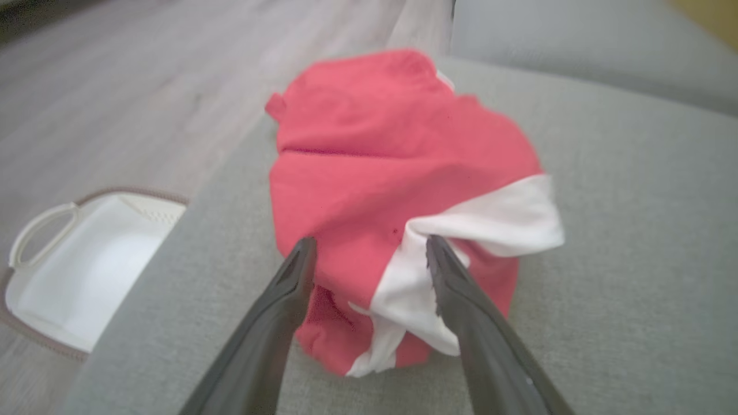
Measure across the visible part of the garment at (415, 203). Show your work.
Physical span ≈ 11.8 cm
Opposite edges: (275, 233), (547, 175)
Apparent span = √((547 − 275)² + (233 − 175)²) = 278 px
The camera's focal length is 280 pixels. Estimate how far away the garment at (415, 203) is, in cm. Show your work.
Distance = focal length × physical span / apparent span = 280 × 11.8 / 278 = 11.9 cm
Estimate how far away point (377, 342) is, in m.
0.11
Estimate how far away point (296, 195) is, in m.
0.12
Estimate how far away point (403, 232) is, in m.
0.12
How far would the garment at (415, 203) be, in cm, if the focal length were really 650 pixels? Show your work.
Distance = focal length × physical span / apparent span = 650 × 11.8 / 278 = 27.6 cm
